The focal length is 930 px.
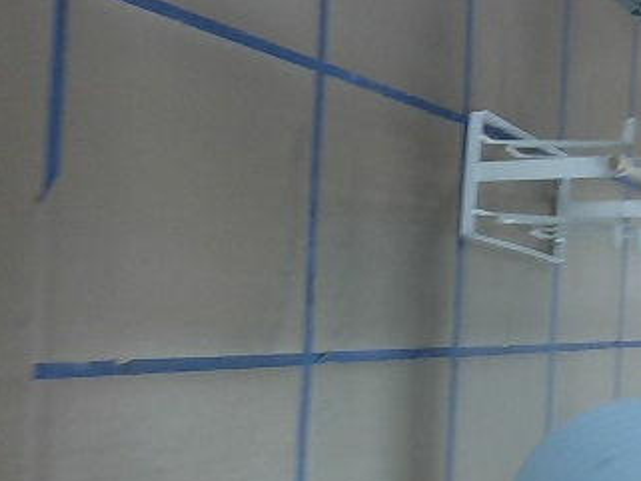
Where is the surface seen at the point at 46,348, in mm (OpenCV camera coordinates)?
(-163, 66, 581)

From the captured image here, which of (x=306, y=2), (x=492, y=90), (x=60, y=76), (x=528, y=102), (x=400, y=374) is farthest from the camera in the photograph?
(x=528, y=102)

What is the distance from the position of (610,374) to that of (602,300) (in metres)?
0.114

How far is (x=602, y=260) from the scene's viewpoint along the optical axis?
1262 millimetres

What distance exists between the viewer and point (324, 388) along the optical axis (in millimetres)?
783

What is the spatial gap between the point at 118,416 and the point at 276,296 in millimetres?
170

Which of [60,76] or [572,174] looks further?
[572,174]

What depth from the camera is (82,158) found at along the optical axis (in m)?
0.607

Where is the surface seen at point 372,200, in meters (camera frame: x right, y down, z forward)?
(0.047, -0.036, 0.841)

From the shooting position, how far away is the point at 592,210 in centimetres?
112.0

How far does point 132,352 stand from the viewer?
0.630 m

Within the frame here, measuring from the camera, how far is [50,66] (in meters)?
0.593

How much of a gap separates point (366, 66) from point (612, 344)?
0.666m

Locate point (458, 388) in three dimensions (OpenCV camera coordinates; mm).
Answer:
(143, 154, 955)

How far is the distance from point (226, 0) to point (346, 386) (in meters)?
0.328

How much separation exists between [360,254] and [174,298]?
217 millimetres

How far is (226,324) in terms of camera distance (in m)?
0.697

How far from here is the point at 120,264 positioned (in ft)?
2.052

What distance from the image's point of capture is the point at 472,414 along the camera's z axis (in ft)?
3.206

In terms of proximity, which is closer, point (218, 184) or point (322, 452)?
point (218, 184)

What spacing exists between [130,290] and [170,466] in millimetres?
127

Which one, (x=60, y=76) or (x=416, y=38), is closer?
(x=60, y=76)

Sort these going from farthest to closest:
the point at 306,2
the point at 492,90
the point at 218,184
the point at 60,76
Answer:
the point at 492,90 > the point at 306,2 > the point at 218,184 > the point at 60,76
